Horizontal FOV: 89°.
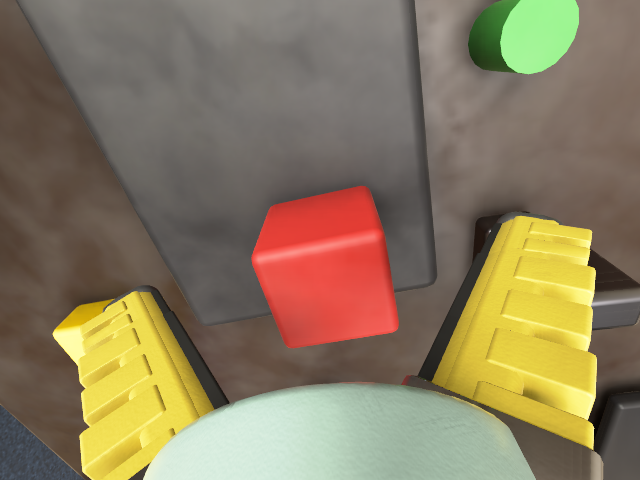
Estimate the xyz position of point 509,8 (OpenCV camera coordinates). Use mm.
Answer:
(66, -81, 113)

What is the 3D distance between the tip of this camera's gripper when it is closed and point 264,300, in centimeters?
8.3

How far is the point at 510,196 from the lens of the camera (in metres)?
0.18

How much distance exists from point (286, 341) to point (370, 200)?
0.07 metres

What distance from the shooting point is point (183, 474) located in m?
0.04

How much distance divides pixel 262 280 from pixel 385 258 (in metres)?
0.05

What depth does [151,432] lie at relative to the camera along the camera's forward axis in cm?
6.3

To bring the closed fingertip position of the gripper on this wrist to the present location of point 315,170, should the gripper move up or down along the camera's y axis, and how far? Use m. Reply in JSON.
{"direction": "up", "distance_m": 0.049}

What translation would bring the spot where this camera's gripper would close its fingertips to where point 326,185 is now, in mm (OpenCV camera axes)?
(1, -42, 38)

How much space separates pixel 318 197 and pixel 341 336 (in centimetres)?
6.3

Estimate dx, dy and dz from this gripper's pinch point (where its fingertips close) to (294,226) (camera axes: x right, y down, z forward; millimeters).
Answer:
(-12, -22, 13)

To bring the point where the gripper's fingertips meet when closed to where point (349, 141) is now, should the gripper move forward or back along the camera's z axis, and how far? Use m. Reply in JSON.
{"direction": "forward", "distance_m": 0.028}

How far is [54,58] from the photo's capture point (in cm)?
13.1

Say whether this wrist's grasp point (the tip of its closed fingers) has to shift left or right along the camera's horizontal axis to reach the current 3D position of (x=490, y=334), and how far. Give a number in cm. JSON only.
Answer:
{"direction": "right", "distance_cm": 3.2}

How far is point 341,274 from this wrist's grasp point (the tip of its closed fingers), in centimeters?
0.7

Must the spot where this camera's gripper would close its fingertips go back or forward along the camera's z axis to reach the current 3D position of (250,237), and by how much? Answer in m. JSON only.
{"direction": "forward", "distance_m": 0.052}

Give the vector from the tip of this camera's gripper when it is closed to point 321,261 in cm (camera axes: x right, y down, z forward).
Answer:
(-0.2, -0.9, -0.1)

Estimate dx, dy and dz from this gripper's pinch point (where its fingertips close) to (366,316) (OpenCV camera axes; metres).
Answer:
(0.016, 0.014, 0.012)

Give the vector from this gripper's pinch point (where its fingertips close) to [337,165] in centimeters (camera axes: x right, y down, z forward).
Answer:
(0.6, -5.1, 3.3)

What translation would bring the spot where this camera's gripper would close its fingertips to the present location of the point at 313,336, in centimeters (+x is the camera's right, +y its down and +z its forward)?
(-0.5, 2.4, 1.8)
